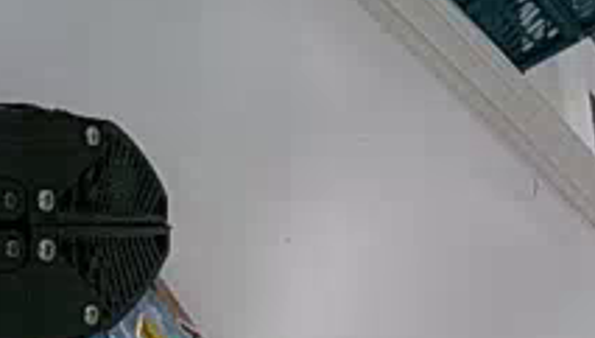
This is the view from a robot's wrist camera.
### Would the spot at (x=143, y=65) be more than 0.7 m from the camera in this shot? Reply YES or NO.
NO

